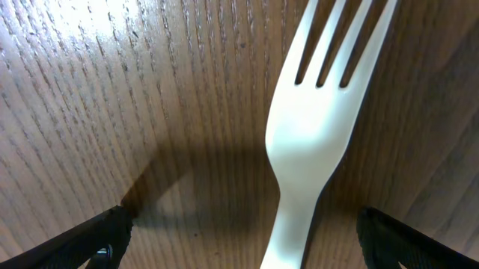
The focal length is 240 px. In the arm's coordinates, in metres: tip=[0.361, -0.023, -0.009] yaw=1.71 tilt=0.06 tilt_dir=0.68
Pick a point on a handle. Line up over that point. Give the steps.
Handle: at (285, 250)
Going straight down, the gripper lands at: (239, 216)
Gap right in the image ≈ 0.020 m
Gap up in the image ≈ -0.020 m
Image right, in the arm's axes = (cos(yaw), sin(yaw)) = (cos(1.71), sin(1.71)) = (-0.139, 0.990)
Image up, in the arm's axes = (-sin(yaw), cos(yaw)) = (-0.990, -0.139)
Move = gap right · image right + gap up · image up = 0.020 · (-0.139, 0.990) + (-0.020) · (-0.990, -0.139) = (0.017, 0.023) m
New position = tip + move = (0.361, -0.023) + (0.017, 0.023) = (0.378, 0.000) m
Distance to move = √(0.017² + 0.023²) = 0.029 m
Lined up before the move (within 0.02 m)? 0.029 ≥ 0.02, so no
